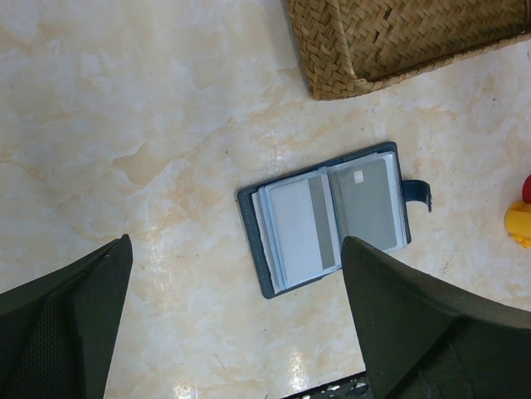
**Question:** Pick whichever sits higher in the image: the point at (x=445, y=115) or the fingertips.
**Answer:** the point at (x=445, y=115)

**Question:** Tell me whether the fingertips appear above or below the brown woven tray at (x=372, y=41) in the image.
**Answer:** below

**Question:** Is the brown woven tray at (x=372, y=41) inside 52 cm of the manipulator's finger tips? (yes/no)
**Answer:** yes

